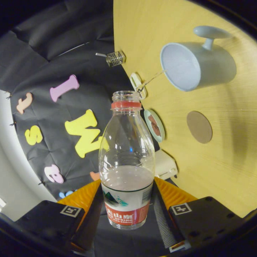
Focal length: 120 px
**Question:** Compare the depth of pixel (94, 171) and the bottle at (126, 157); which is closer to the camera?
**Answer:** bottle at (126, 157)

**Question:** Can you tell how far pixel (61, 106) is from the camera? Answer in cm. Roughly is fine. Just the number.
**Answer:** 79

**Question:** Estimate the real-world distance between the round coaster at (199, 127) and the bottle at (126, 157). Answer in cm. Roughly is fine. Just the number.
**Answer:** 27

